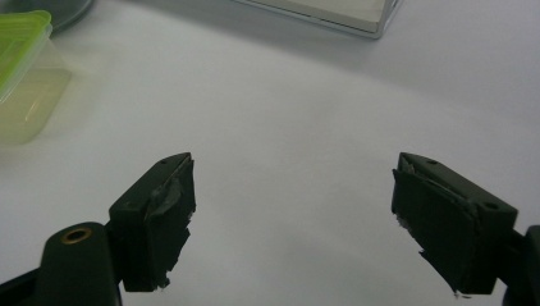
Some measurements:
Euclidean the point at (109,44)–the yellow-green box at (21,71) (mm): 94
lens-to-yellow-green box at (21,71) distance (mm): 197
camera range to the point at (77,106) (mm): 237
